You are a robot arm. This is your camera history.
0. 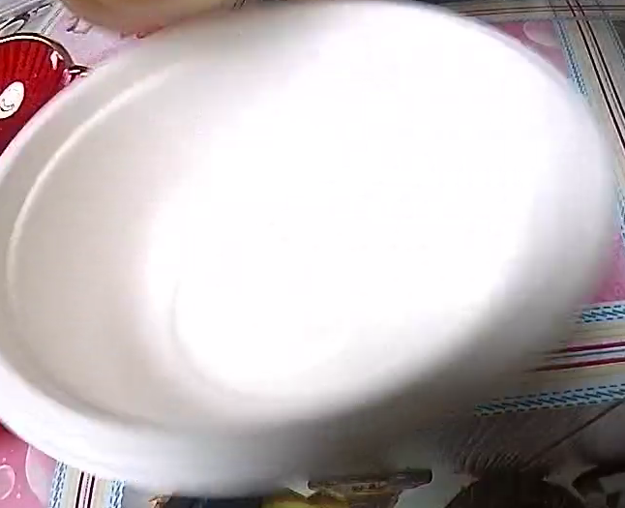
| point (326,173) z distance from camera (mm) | 143 |
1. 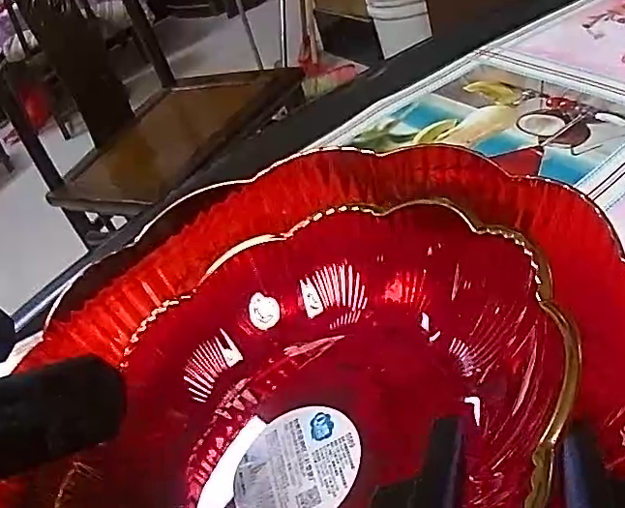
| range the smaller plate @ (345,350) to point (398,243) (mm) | 40 |
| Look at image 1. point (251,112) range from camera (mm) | 1072 |
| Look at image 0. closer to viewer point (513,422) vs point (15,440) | point (513,422) |
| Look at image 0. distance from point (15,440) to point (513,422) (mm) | 130 |
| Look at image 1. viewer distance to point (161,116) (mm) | 1220 |
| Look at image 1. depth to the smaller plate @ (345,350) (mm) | 200 |
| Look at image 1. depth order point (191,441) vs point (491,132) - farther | point (491,132) |
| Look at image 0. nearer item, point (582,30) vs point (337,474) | point (337,474) |
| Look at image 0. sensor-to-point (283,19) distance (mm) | 149 |
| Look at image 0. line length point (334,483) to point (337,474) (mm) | 2 |
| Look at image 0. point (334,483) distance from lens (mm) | 116 |
